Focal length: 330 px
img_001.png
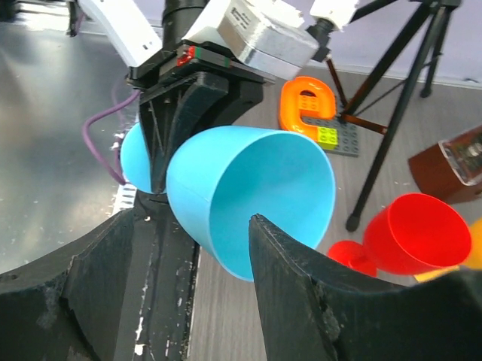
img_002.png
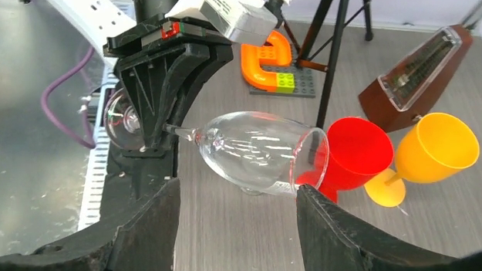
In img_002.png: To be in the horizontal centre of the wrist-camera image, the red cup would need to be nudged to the left.
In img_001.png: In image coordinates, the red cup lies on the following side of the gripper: right.
